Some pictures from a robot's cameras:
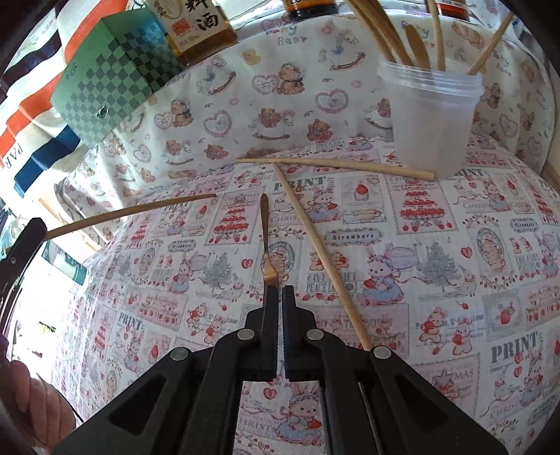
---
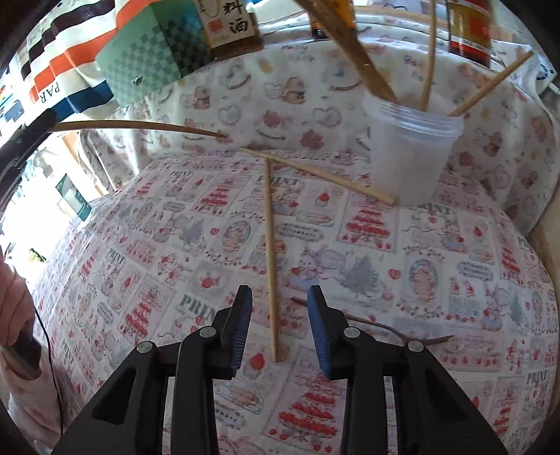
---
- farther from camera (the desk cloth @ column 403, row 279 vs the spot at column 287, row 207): The spot at column 287, row 207.
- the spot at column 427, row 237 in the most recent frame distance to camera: 16.5 cm.
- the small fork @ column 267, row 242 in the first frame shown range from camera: 18.0 cm.
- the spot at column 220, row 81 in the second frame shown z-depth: 21.8 cm.
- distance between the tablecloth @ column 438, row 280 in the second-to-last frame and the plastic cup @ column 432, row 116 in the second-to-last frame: 12.1 cm.
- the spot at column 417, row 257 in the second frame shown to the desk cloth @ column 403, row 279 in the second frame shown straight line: 2.7 cm.
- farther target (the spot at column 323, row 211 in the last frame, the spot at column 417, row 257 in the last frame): The spot at column 323, row 211 in the last frame.
